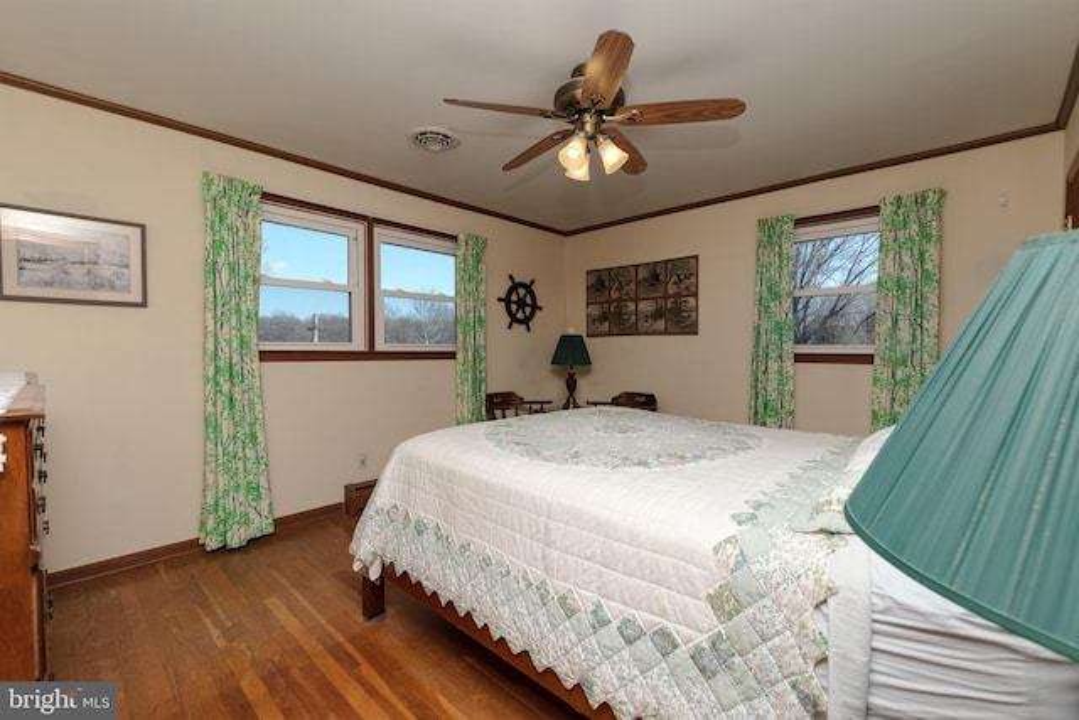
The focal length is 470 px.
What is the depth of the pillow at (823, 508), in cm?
111.1
